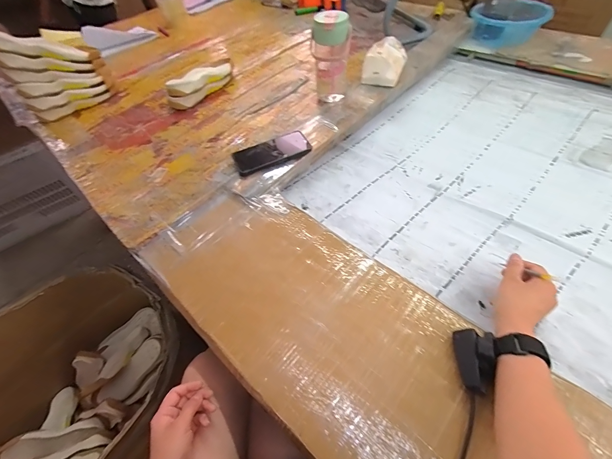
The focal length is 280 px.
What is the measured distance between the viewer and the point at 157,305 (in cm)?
68.6

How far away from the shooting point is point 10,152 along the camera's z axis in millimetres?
1337

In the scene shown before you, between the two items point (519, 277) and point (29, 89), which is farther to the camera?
point (29, 89)

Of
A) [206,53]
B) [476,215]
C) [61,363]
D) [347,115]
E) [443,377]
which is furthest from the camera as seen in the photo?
[206,53]

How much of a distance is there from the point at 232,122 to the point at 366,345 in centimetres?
62.8

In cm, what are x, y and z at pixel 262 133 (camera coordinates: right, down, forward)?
(-10.9, -23.9, 70.4)

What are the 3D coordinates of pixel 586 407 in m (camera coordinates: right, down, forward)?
(0.323, 0.204, 0.324)

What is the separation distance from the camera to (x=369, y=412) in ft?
1.116

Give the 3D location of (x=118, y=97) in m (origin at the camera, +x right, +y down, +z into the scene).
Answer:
(-0.586, -0.411, 0.881)

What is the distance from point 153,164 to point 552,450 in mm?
779

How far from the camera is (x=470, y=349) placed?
0.345m

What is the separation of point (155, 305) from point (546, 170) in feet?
3.060

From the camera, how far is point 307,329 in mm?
406

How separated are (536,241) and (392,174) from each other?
0.293 metres

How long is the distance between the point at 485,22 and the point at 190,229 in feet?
3.599

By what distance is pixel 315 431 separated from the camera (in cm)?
33.5

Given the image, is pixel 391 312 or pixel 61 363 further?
pixel 61 363

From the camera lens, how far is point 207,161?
2.147 ft

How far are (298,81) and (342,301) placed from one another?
2.263ft

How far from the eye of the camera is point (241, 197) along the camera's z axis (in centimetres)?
57.0

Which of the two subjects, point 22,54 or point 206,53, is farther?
point 206,53

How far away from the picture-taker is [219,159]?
2.160ft

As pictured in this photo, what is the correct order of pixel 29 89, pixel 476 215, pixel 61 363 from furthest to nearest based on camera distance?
pixel 61 363 → pixel 29 89 → pixel 476 215
